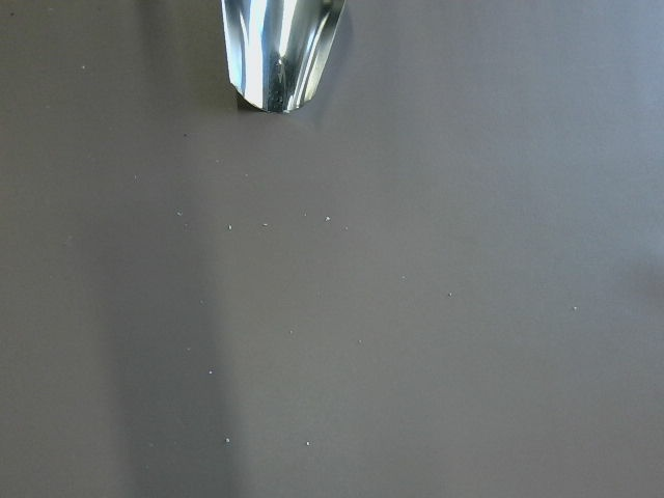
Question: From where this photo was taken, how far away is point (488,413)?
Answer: It's about 40.5cm away.

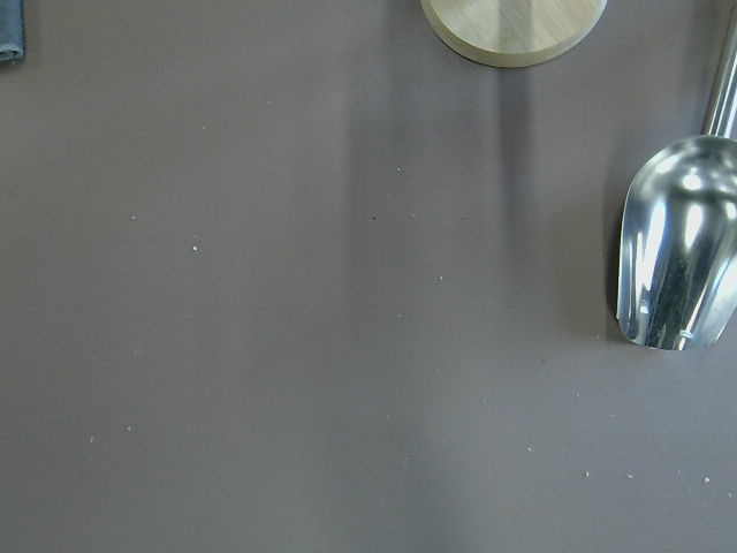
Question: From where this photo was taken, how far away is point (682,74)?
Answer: It's about 40.4cm away.

